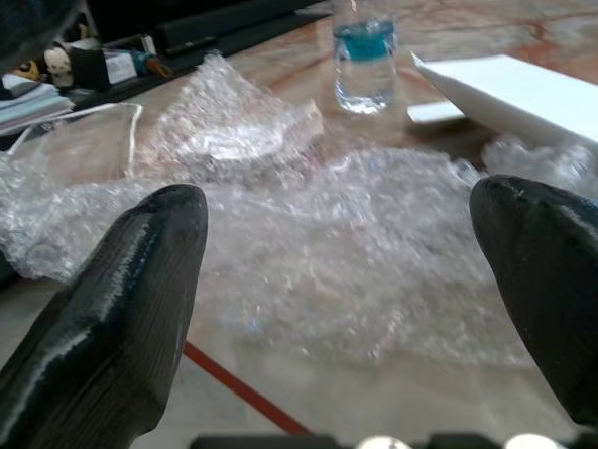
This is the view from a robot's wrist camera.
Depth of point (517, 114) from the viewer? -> 161mm
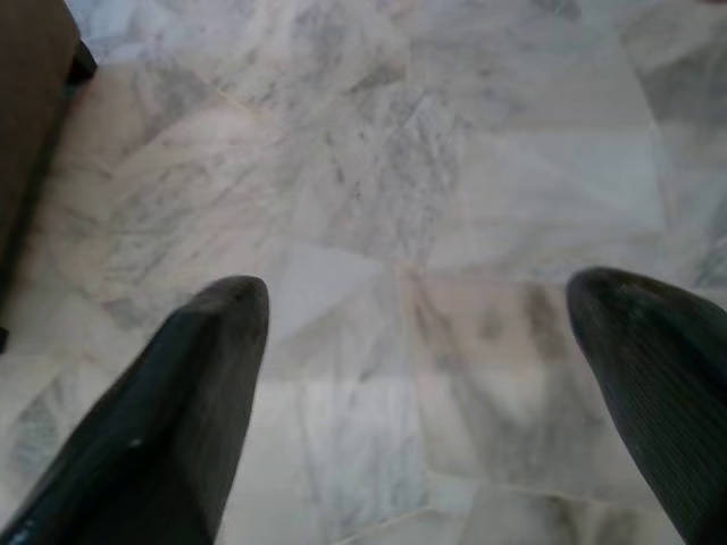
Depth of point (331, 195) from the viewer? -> 923mm
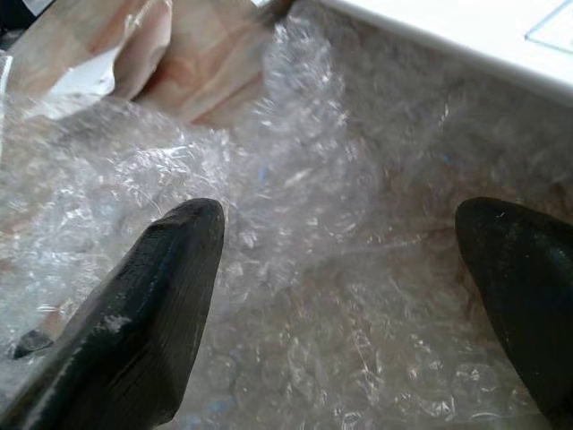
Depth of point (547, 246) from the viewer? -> 66mm
